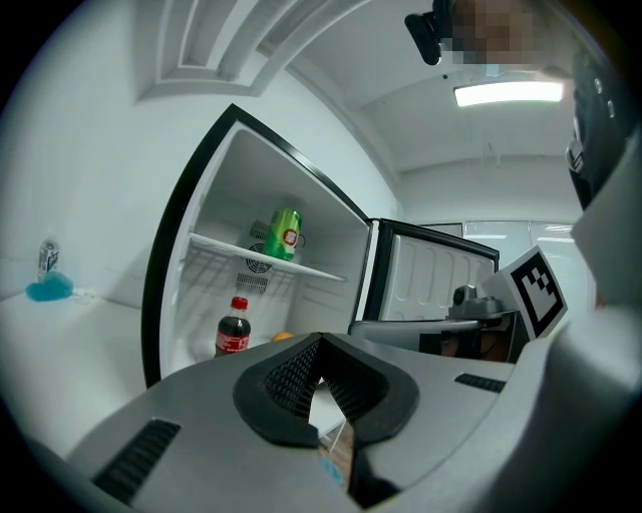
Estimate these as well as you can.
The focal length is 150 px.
what is distance of the point at (270, 218) to the camera
In meters, please.
=> Approximately 0.412 meters
distance from camera to the point at (248, 243)? In meters, please.
=> Approximately 0.372 meters
Check whether the distance from the camera to the point at (455, 263) exceeds 0.8 meters. Return a boolean.
=> False
Looking at this photo, what's the depth of the point at (188, 231)? In meters, please.
=> Approximately 0.140 meters
In this image, which is closer: the point at (422, 296) or the point at (434, 210)?
=> The point at (422, 296)
please estimate depth for the point at (268, 303)
In meters, please.
=> Approximately 0.423 meters
